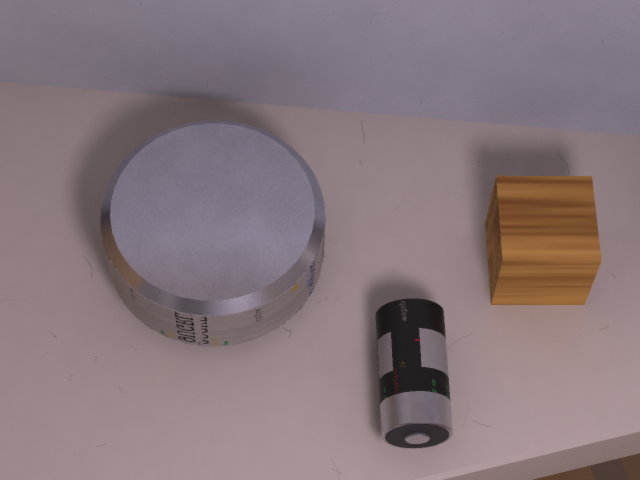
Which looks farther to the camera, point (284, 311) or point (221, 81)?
point (221, 81)

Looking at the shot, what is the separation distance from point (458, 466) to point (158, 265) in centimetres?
13.3

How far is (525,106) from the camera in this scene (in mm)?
634

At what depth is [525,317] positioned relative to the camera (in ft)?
1.981

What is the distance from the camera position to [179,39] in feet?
2.016

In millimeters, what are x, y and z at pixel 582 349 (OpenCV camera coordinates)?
(101, 42, 598)

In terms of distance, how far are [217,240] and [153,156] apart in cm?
4.5

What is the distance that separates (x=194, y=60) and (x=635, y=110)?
7.08 inches

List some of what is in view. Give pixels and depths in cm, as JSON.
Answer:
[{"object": "block", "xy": [542, 240], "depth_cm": 57.9}, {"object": "battery", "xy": [413, 374], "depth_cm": 56.3}]

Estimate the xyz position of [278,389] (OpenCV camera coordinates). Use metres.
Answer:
(-0.016, 0.057, 0.587)

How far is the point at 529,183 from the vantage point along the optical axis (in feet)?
1.937

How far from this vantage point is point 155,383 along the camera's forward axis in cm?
58.7

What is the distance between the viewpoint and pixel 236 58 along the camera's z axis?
2.042 feet

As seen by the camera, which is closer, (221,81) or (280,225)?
(280,225)

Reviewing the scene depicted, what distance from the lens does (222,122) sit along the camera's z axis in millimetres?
605

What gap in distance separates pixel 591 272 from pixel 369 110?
0.123 meters

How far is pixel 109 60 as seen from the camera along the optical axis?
2.071 feet

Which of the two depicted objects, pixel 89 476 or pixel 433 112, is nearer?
pixel 89 476
